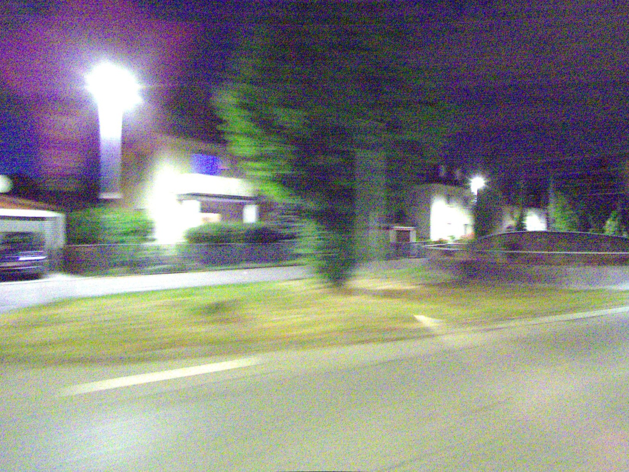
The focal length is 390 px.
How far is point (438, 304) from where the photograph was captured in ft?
22.3

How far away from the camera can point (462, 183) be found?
4092 centimetres

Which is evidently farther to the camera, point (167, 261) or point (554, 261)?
point (167, 261)

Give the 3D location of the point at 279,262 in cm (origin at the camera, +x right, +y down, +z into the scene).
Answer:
(-159, 116, 1758)

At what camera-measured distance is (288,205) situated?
2007cm

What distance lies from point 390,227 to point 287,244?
1331 cm

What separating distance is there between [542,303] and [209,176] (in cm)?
1521

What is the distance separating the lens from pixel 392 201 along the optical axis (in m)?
9.56

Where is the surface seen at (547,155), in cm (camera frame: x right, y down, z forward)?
(1153, -384, 1885)

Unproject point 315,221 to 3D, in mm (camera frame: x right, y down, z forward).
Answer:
(36, -340, 9379)

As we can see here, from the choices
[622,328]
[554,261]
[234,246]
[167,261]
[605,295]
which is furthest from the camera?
[234,246]

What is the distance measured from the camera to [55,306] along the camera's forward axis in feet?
21.4

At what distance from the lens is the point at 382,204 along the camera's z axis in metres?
9.13

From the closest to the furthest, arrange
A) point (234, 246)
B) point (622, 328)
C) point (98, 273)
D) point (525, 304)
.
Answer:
point (622, 328)
point (525, 304)
point (98, 273)
point (234, 246)

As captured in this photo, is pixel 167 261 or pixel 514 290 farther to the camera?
pixel 167 261

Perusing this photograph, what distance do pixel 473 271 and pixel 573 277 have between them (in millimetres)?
2467

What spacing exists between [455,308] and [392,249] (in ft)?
62.8

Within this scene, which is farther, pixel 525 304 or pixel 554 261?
pixel 554 261

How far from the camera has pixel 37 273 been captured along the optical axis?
13.0 metres

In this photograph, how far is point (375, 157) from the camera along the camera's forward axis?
7.39 metres

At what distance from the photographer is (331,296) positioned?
302 inches

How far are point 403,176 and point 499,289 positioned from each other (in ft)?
11.3

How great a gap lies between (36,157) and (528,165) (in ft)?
82.0
